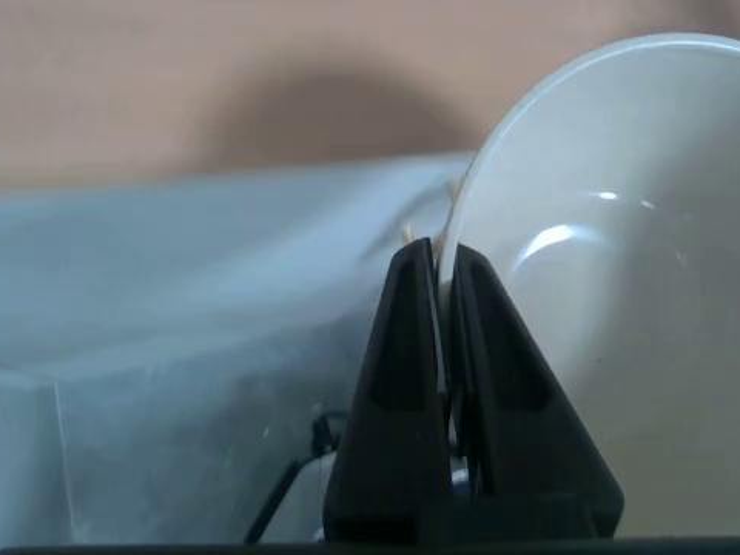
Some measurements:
distance from the bowl at (697, 293) to the spot at (634, 446) is roughly 5.0 cm
Looking through the camera, the bowl at (697, 293) is about 14.6 cm away.
The distance from the camera to the spot at (699, 503) is 12.6 cm.
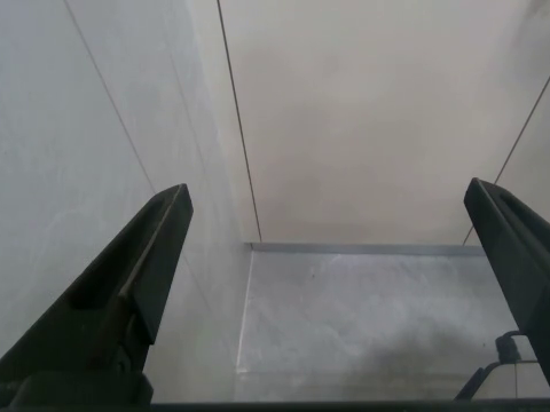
distance from the grey floor at (397, 332) to the spot at (340, 292) is roughly 13.4 cm
Looking through the camera, the spot at (189, 282) is about 43.7 cm away.
The distance from the camera to the grey floor at (397, 332) is 70.2 cm.
